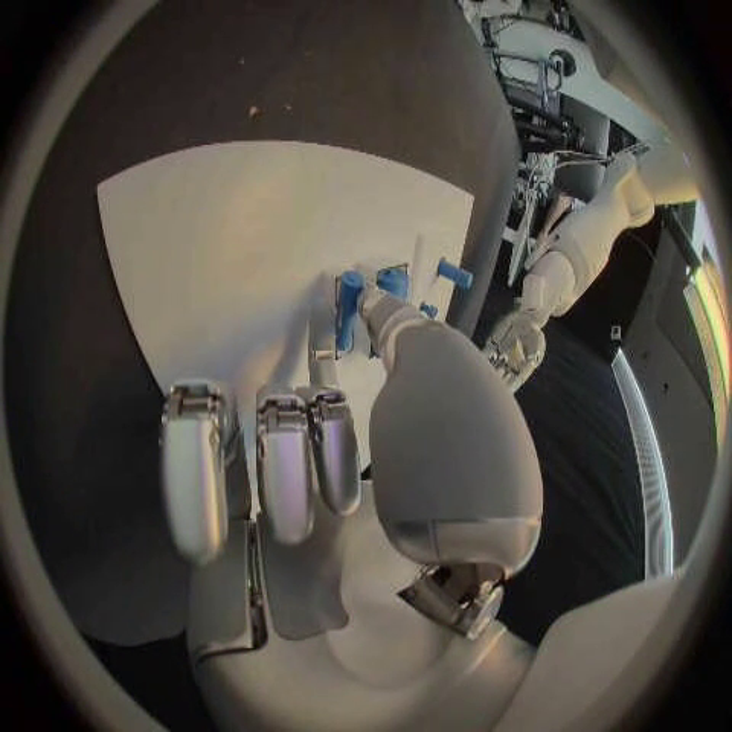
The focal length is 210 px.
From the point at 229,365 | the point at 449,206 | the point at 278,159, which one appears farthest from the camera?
the point at 449,206

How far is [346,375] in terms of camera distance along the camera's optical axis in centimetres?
20.5

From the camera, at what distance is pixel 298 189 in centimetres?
9.6

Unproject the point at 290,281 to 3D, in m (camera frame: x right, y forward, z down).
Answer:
(-0.043, 0.117, -0.041)

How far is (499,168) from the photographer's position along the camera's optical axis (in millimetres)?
301

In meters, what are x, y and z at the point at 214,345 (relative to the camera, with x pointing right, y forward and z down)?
(-0.081, 0.096, -0.008)

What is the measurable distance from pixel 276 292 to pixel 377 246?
3.50 inches

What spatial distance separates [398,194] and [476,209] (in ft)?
0.779

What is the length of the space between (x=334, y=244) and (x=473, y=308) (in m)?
0.543

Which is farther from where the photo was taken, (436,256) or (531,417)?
(531,417)

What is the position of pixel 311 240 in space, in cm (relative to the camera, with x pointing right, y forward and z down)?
(-3.1, 11.6, -6.1)

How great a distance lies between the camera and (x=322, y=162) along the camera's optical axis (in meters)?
0.097

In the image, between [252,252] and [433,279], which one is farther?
[433,279]

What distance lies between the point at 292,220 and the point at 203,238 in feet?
0.160

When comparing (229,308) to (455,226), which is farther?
(455,226)

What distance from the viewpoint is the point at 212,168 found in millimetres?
61

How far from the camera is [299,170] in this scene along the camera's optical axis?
9.1 centimetres

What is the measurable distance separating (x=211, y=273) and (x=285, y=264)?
43mm

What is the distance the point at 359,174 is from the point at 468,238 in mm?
277

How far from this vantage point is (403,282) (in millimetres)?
151

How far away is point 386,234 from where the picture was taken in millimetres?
160

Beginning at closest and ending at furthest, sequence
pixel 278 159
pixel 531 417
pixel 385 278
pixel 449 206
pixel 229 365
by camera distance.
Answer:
pixel 278 159 < pixel 229 365 < pixel 385 278 < pixel 449 206 < pixel 531 417

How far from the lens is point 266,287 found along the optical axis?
0.107 meters
